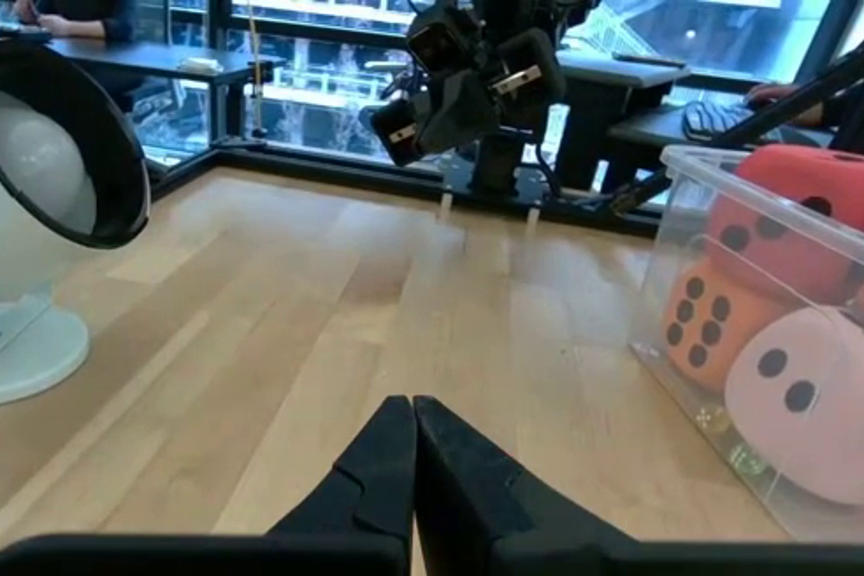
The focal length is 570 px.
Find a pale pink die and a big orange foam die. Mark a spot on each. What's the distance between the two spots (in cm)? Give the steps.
Pale pink die: pixel (815, 387), depth ~ 32.6 cm
Big orange foam die: pixel (719, 313), depth ~ 40.7 cm
Gap in the image plane ~ 4.4 cm
Depth gap = 40.7 - 32.6 = 8.1 cm
Straight-line distance = sqrt(gap in the image plane**2 + depth gap**2) = sqrt(4.4**2 + 8.1**2) = 9.2 cm
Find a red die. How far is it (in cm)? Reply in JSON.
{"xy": [850, 187], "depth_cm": 33.4}
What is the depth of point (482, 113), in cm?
52.1
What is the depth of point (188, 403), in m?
0.378
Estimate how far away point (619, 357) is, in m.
0.488
